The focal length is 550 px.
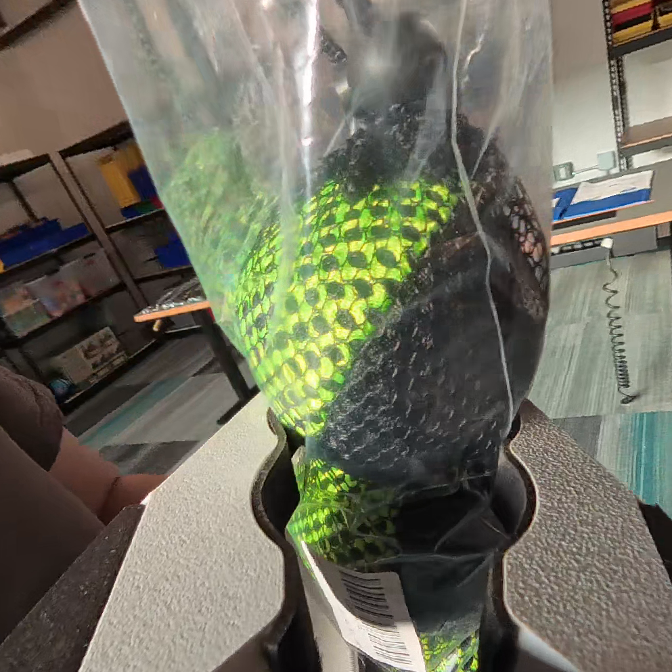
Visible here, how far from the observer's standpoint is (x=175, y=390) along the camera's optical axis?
4.38 meters

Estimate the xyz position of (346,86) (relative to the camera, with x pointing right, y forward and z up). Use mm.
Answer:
(3, 89, 36)

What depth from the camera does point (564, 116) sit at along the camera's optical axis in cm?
391.9

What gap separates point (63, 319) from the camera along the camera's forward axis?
16.185ft

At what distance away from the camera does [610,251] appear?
2009 millimetres

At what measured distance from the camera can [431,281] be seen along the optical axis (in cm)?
9.0

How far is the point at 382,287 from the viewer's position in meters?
0.09

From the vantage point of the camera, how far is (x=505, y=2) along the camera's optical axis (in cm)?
8.8

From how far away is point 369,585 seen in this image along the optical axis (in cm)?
11.7

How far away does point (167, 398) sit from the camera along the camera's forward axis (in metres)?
4.26

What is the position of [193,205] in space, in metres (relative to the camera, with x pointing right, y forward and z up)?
(-0.023, 0.103, 0.021)
